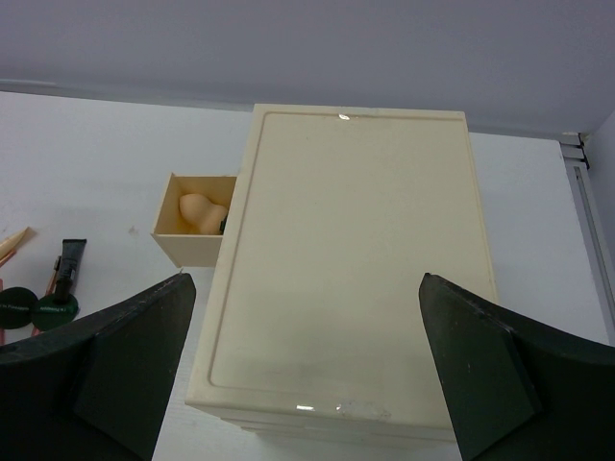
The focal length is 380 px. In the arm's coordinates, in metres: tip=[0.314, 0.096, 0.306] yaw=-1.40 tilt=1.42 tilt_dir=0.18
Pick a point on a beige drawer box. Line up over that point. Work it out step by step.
Beige drawer box: at (357, 201)
Where the gripper would land: (310, 337)
Gap right in the image ≈ 0.032 m
Gap up in the image ≈ 0.093 m
Image right, in the arm's axes = (cos(yaw), sin(yaw)) = (cos(-1.40), sin(-1.40)) = (0.170, -0.985)
Image up, in the arm's axes = (-sin(yaw), cos(yaw)) = (0.985, 0.170)
Move = gap right × image right + gap up × image up = 0.032 × (0.170, -0.985) + 0.093 × (0.985, 0.170) = (0.097, -0.016) m
New position = tip + move = (0.314, 0.096) + (0.097, -0.016) = (0.411, 0.080) m
Distance to move = √(0.097² + (-0.016)²) = 0.098 m
Already lined up (within 0.02 m)? 0.098 ≥ 0.02, so no
